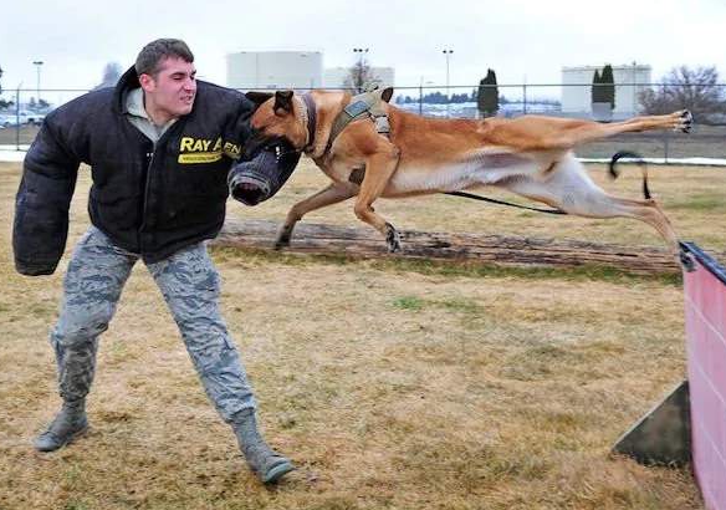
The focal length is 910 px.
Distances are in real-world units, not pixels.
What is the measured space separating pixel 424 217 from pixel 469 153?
6.03 m

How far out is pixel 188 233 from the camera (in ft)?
12.4

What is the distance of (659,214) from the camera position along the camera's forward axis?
5.97 meters

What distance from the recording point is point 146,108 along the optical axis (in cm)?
356

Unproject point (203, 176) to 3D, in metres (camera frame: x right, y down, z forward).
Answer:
(-0.65, -0.32, 3.65)

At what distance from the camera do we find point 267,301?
7.29 meters

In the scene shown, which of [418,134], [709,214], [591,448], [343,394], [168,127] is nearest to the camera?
[168,127]

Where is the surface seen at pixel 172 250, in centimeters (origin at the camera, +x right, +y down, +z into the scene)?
(-79, -2, 374)

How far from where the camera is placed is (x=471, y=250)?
8.70m

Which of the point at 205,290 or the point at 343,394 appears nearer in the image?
the point at 205,290

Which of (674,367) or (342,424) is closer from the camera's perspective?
(342,424)

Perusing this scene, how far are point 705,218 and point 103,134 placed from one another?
33.1 ft

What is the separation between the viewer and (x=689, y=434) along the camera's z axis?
3960mm

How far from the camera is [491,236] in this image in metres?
8.74

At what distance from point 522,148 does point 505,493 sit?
2801 mm

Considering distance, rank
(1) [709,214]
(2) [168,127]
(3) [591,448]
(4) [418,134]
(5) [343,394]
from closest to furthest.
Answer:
(2) [168,127]
(3) [591,448]
(5) [343,394]
(4) [418,134]
(1) [709,214]

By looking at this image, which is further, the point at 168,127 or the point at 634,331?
the point at 634,331

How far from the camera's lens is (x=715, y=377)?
10.2ft

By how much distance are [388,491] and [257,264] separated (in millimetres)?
5210

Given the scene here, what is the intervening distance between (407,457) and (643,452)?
1055 millimetres

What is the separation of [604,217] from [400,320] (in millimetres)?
1664

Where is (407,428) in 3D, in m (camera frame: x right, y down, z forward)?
(0.22, 0.87, 4.54)

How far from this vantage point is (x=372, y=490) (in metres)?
3.83
